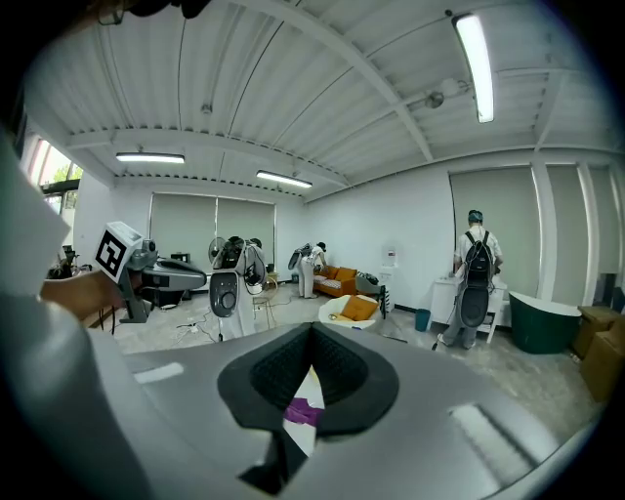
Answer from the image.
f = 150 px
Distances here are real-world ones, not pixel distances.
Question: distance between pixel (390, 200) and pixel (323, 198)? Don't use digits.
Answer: two hundred twelve centimetres

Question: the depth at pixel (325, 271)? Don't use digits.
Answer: four hundred sixteen centimetres

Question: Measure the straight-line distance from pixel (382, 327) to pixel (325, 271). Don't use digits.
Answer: two hundred twenty-nine centimetres

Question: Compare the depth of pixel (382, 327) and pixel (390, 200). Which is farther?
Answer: pixel (390, 200)

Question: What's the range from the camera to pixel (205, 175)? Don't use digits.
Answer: two hundred ninety-eight centimetres

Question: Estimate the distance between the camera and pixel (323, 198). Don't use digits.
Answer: four hundred forty-two centimetres

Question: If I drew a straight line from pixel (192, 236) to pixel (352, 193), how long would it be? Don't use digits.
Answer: four hundred forty-one centimetres

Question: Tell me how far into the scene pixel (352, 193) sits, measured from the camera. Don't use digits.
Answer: three hundred fifty-eight centimetres

